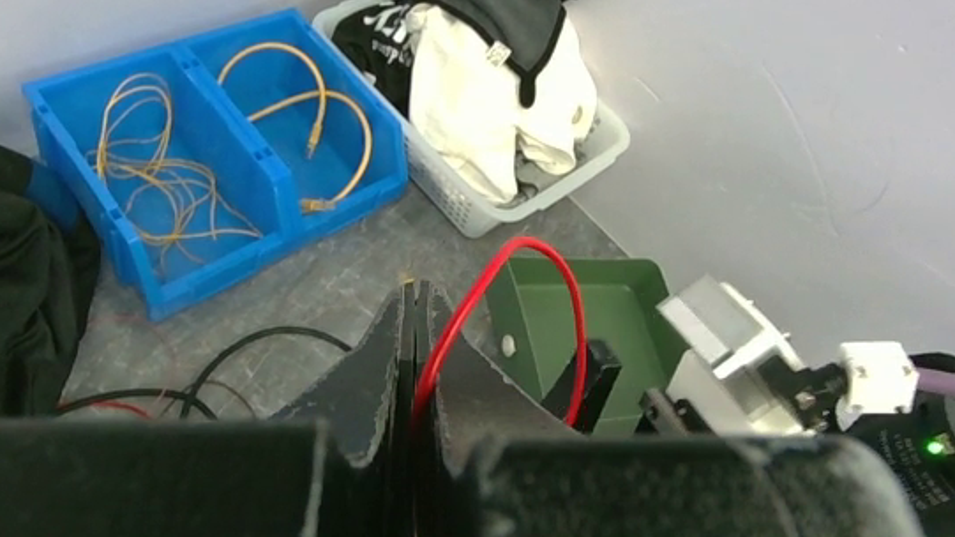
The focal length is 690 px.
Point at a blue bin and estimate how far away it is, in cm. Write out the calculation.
Location: (263, 172)
Edge pixels: (83, 207), (354, 72)
Span in pixels = √((354 − 83)² + (207 − 72)²) = 303 px
Actual span ≈ 31.0 cm
Distance from the camera = focal length × actual span / span in pixels = 690 × 31.0 / 303 = 70.6 cm
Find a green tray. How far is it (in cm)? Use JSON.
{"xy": [624, 288], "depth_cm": 82.8}
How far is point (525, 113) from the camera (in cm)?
78.9
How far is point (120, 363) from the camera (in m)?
0.621
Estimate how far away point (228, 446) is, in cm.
3.4
